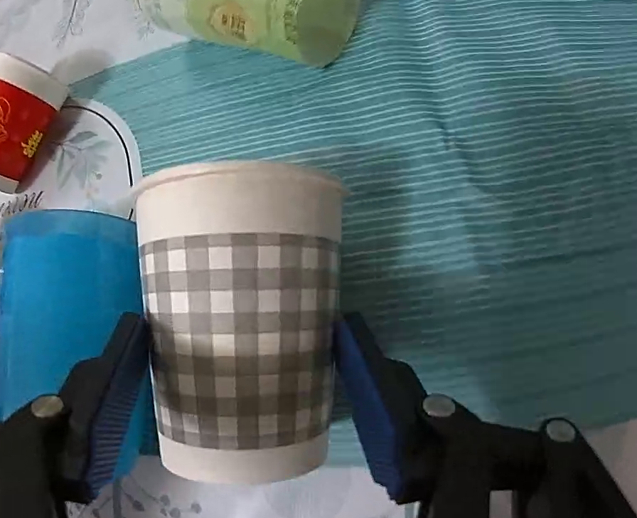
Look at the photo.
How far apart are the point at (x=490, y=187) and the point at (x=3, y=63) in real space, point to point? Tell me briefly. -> It comes to 25.8cm.
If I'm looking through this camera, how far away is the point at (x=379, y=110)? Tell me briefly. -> I'd say 18.7cm.
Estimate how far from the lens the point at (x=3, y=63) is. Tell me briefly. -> Approximately 17.8cm.
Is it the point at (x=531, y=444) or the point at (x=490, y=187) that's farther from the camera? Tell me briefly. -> The point at (x=490, y=187) is deeper.
